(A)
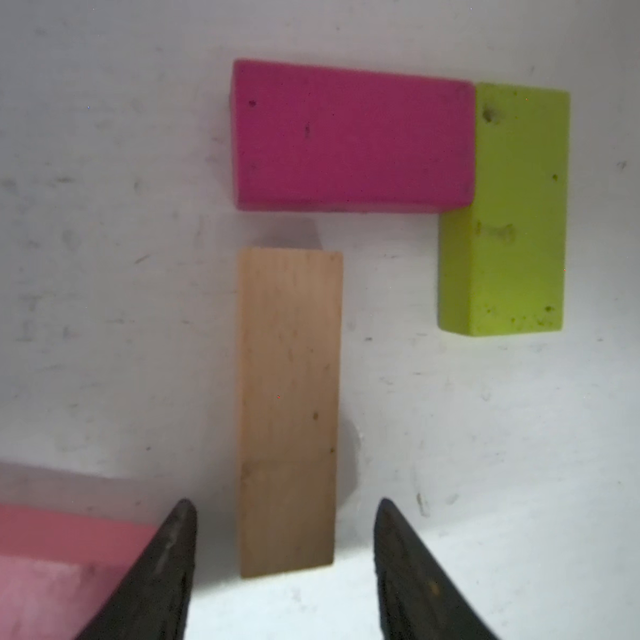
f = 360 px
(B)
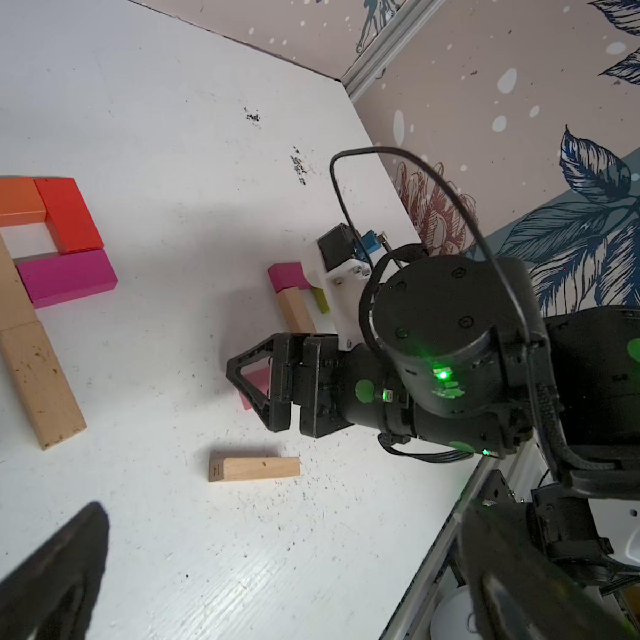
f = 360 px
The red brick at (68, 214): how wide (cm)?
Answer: 3.2 cm.
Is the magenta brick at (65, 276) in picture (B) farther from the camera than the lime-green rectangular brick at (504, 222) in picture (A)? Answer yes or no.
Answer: Yes.
